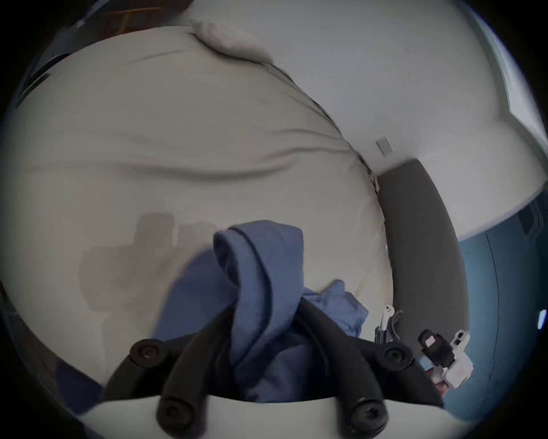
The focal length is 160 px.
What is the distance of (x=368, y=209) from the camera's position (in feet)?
2.701

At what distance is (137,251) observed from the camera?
0.149 m

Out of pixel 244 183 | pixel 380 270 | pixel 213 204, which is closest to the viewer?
pixel 213 204

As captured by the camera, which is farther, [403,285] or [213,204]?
[403,285]

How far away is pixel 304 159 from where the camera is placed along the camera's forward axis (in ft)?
1.644

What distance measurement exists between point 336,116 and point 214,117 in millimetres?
1099

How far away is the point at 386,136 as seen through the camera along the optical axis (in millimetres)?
1002

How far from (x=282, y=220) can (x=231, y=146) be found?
190mm

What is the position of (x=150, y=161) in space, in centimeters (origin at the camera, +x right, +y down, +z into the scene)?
(-18.7, -9.0, 18.9)

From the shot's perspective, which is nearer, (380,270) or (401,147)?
(380,270)

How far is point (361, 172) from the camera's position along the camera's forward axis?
1.040 m

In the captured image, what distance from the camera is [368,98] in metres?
0.826

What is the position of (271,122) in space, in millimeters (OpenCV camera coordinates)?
(-10, -305, 447)

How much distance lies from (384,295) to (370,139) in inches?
45.57

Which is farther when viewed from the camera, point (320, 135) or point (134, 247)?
point (320, 135)

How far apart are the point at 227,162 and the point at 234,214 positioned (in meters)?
0.106

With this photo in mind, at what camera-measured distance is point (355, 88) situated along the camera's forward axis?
798 millimetres

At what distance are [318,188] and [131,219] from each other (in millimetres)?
479

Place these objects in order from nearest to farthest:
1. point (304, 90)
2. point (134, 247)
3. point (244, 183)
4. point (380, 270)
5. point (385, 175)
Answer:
point (134, 247) < point (244, 183) < point (380, 270) < point (304, 90) < point (385, 175)

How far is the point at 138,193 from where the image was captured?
168 mm

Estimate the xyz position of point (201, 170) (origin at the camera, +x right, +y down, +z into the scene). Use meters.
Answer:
(-0.122, -0.083, 0.246)

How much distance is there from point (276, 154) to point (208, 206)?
250 mm

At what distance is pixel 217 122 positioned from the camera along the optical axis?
304 millimetres
